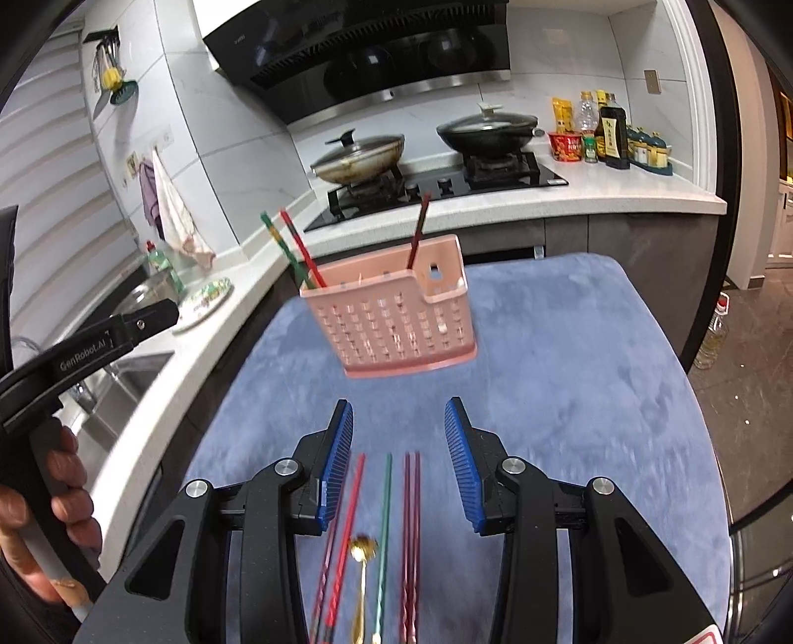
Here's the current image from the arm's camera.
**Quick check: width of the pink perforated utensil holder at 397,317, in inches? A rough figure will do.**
Probably around 7 in.

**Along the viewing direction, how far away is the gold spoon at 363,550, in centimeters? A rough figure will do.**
It's roughly 23 cm from the lens.

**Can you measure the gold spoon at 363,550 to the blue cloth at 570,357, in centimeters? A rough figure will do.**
Around 32 cm.

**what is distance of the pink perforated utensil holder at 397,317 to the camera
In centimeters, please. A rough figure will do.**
35 cm.

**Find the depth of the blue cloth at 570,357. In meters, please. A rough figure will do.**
Its depth is about 0.34 m.

